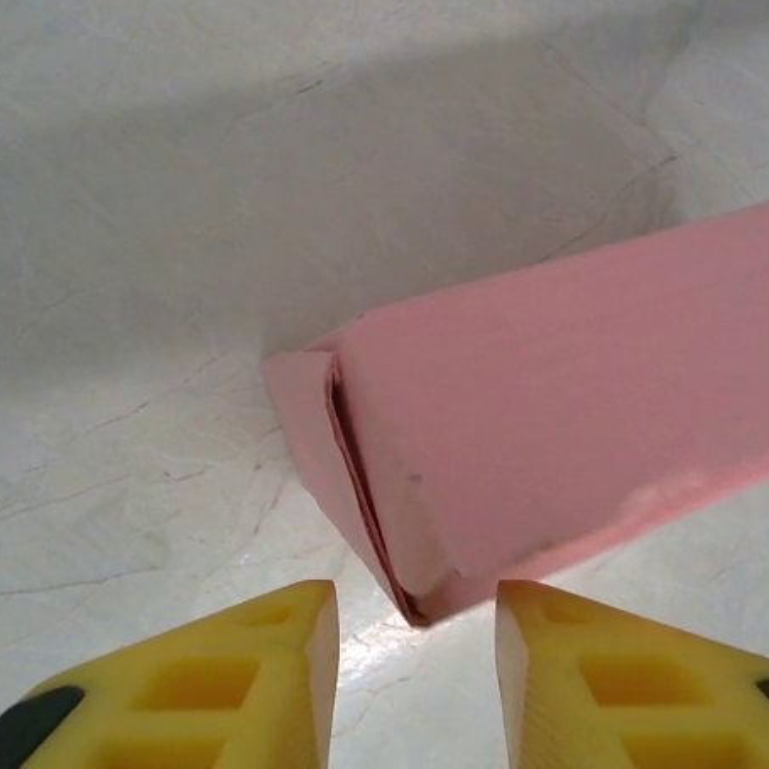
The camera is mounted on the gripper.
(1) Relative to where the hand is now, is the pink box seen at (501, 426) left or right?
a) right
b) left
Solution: a
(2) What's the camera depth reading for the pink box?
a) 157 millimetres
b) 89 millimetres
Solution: b
